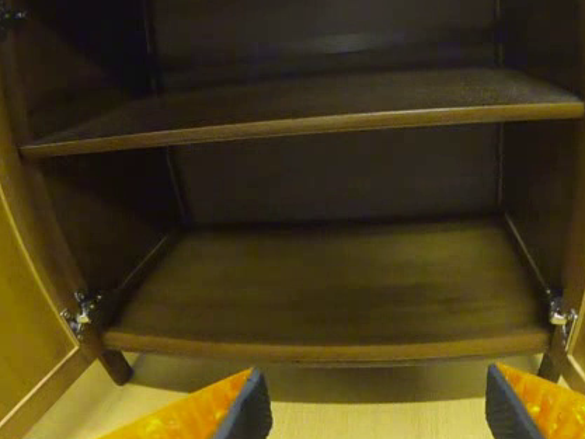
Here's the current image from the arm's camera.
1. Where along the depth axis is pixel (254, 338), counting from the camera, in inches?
19.2 inches.
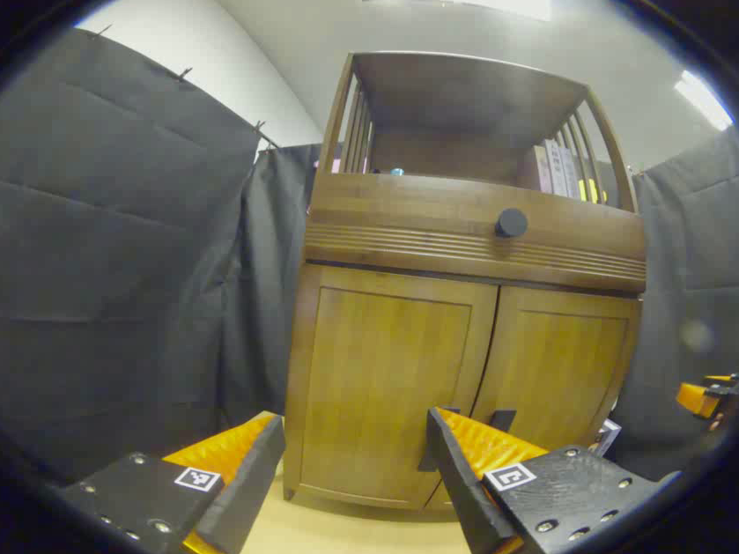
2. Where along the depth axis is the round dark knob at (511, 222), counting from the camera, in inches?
13.6 inches.
